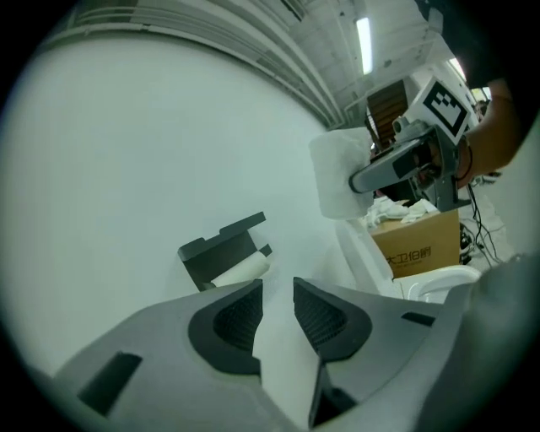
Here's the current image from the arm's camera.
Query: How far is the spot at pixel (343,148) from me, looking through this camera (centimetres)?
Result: It's about 12 centimetres away.
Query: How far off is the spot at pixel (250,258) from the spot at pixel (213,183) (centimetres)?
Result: roughly 21 centimetres
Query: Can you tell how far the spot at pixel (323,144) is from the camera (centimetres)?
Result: 14 centimetres from the camera.
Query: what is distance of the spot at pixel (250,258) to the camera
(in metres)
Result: That's 0.24 metres.
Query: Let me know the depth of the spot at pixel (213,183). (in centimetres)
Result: Roughly 31 centimetres from the viewpoint.
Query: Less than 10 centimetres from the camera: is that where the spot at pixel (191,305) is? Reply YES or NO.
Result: YES
